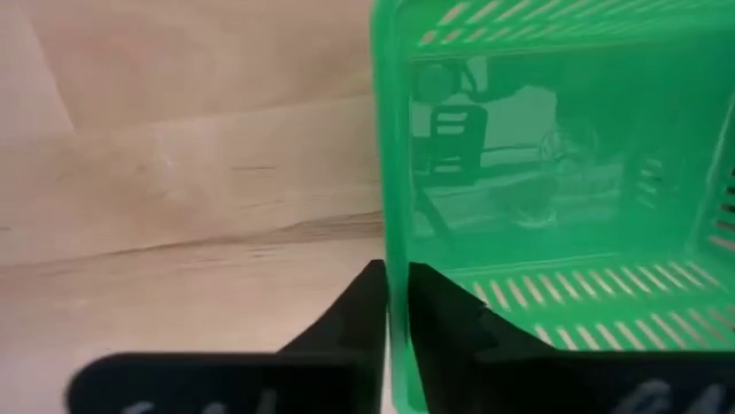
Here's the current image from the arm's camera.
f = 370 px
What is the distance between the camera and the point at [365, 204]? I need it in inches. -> about 5.9in
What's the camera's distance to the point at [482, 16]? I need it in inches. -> about 4.8in
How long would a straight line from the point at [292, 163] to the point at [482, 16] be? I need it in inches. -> about 3.3in
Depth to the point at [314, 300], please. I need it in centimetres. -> about 16.4cm
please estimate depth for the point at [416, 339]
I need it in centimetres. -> about 9.4cm
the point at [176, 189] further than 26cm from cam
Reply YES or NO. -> NO
